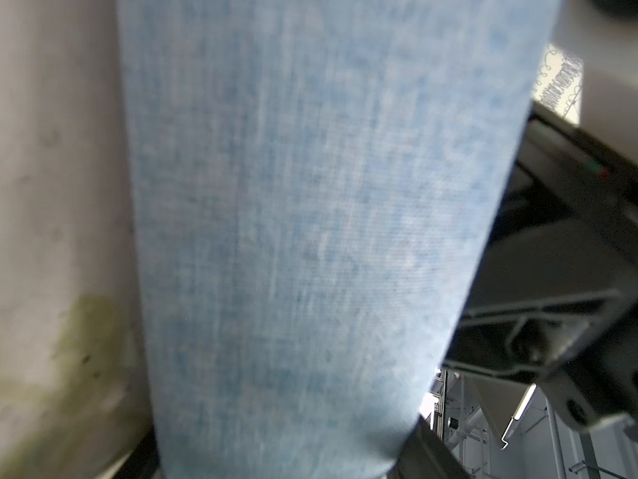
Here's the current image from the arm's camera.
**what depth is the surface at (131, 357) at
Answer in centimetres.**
6.6 centimetres

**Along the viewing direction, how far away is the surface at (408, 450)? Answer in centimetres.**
8.8 centimetres

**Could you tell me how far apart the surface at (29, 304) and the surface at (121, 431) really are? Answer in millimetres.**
43 millimetres

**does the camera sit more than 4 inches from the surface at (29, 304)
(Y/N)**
N

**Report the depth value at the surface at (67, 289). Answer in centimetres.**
4.7 centimetres

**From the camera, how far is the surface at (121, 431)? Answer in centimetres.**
6.9 centimetres

